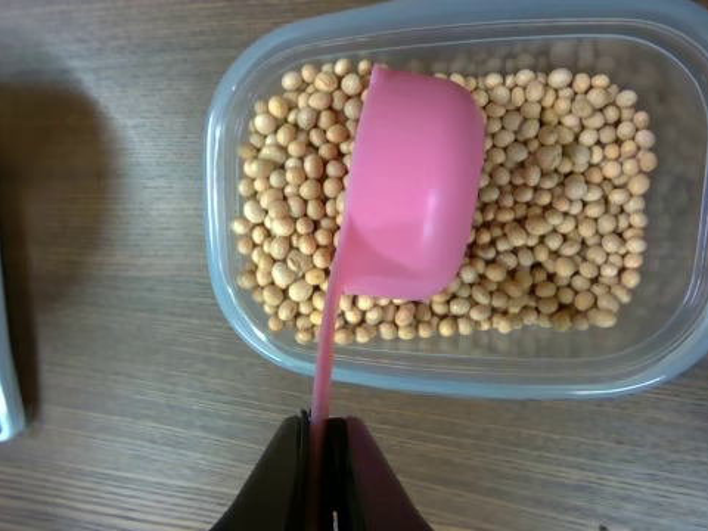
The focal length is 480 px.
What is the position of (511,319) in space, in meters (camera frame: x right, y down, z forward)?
(0.056, 0.019, 0.176)

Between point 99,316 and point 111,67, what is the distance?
13.3 centimetres

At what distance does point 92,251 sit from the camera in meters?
0.251

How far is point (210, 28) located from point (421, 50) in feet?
0.405

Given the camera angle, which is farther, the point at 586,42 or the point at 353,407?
the point at 353,407

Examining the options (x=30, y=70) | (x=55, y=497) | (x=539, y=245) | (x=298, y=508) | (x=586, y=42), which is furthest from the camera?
(x=55, y=497)

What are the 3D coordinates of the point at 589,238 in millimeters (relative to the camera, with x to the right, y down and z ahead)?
(83, -10, 174)

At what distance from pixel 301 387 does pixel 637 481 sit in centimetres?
15.8

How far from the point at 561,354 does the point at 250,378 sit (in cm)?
15.1

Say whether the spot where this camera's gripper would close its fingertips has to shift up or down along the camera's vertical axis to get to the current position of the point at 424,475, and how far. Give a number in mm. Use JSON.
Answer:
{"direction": "down", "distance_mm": 68}

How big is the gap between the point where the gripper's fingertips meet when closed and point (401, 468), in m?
0.160

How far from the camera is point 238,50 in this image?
222mm

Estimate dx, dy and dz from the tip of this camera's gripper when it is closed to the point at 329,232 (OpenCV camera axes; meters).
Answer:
(-0.002, -0.046, 0.069)

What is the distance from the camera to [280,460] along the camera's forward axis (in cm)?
7.2

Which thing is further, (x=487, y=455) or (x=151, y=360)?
(x=151, y=360)

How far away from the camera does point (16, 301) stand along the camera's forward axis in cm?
26.5

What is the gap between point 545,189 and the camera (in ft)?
0.567

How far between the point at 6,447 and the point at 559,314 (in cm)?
32.5

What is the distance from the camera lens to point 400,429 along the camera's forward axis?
0.235m

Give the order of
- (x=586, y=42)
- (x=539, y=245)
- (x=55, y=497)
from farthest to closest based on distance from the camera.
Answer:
1. (x=55, y=497)
2. (x=539, y=245)
3. (x=586, y=42)

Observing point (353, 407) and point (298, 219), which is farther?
point (353, 407)

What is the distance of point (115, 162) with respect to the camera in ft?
0.792

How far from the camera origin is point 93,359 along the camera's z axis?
26.2cm

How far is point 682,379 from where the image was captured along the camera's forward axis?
20.9 cm

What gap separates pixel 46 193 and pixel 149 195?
0.065m

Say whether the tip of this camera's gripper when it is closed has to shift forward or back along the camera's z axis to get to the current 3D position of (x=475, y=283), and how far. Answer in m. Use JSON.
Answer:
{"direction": "forward", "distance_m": 0.082}

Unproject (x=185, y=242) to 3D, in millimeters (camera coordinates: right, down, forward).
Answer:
(-87, -12, 241)
